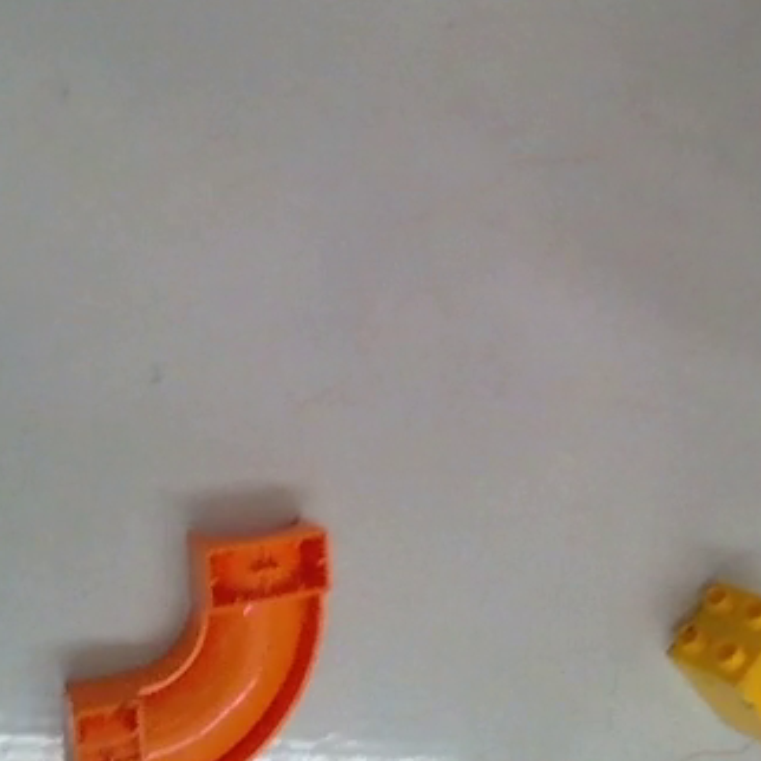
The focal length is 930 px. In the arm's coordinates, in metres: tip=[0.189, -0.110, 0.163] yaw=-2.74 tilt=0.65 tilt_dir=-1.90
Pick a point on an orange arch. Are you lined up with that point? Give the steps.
Orange arch: at (202, 681)
Where the gripper would land if lowered vertically: (133, 478)
Error right in the picture ≈ 0.013 m
Error up in the picture ≈ -0.049 m
Picture right, in the arm's axes = (cos(yaw), sin(yaw)) = (cos(-2.74), sin(-2.74)) = (-0.920, -0.391)
Picture up, in the arm's axes = (-sin(yaw), cos(yaw)) = (0.391, -0.920)
Move = error right × picture right + error up × picture up = 0.013 × (-0.920, -0.391) + (-0.049) × (0.391, -0.920) = (-0.031, 0.040) m
Goal = tip + move = (0.189, -0.110) + (-0.031, 0.040) = (0.158, -0.070) m
Length of the move = √((-0.031)² + 0.040²) = 0.051 m
Lined up (within 0.02 m)? 0.051 ≥ 0.02, so no
